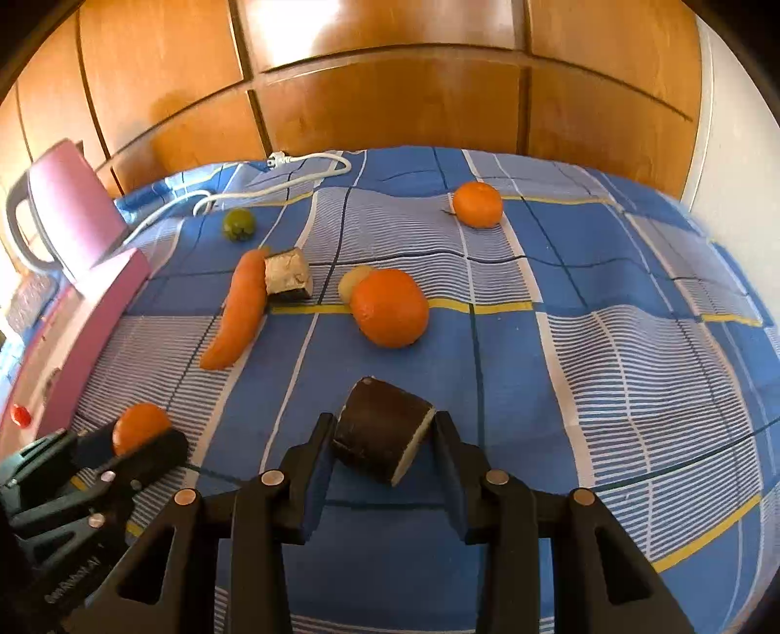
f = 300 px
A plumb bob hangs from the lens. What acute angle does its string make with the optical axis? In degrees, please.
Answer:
42 deg
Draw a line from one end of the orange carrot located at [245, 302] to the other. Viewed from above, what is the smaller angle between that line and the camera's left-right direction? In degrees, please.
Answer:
90 deg
